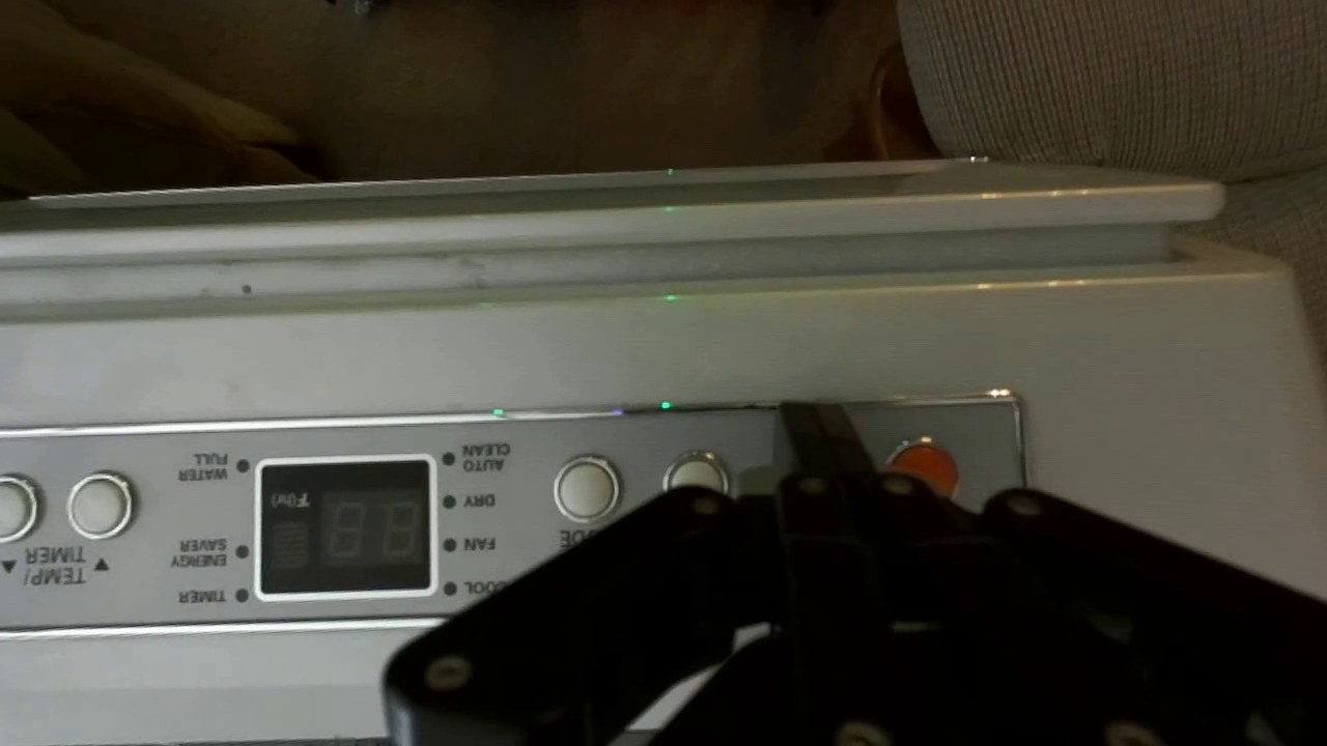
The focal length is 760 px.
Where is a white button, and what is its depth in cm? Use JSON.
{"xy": [104, 493], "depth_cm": 17.9}
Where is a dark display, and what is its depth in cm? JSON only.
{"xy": [343, 516], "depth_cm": 17.9}
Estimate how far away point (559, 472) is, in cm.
17.8
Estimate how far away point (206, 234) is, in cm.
19.2
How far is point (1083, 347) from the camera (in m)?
0.179
